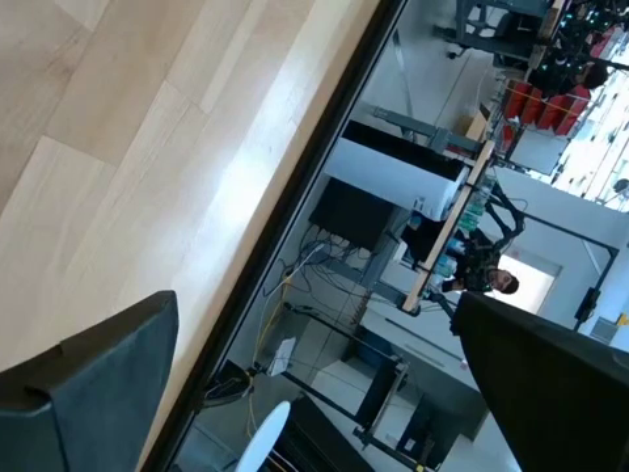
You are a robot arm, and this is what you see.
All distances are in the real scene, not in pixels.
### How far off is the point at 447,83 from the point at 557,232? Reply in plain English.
It comes to 160.6 cm.

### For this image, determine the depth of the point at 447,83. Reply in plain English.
Approximately 394.4 cm.

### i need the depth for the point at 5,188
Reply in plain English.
It's about 16.7 cm away.

